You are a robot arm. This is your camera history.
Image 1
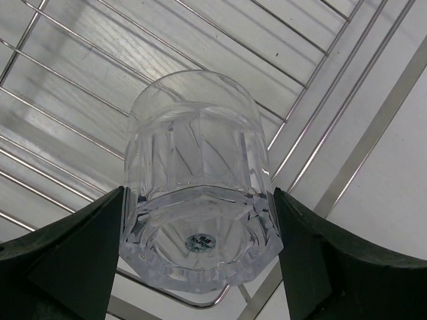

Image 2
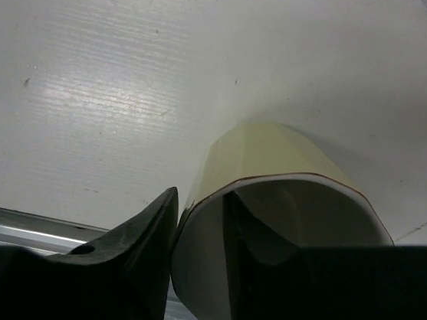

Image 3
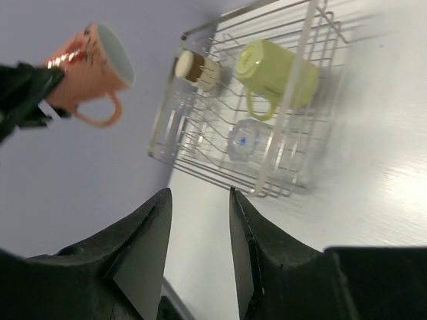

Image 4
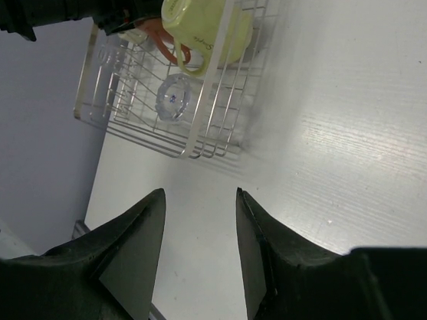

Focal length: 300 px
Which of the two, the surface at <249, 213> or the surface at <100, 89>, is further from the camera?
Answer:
surface at <100, 89>
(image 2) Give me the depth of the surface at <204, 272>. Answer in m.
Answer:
0.141
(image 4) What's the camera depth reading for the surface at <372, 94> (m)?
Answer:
0.329
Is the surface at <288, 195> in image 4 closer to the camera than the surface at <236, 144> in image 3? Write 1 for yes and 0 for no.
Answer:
1
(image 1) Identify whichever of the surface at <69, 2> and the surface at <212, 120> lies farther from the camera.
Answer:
surface at <69, 2>
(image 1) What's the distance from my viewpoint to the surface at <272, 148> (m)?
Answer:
0.264
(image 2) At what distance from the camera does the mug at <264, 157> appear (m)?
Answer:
0.128
